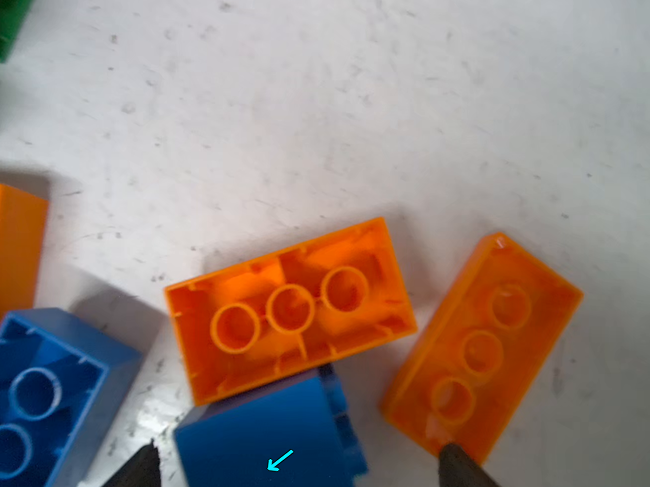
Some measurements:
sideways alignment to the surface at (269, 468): Left: 0.007 m
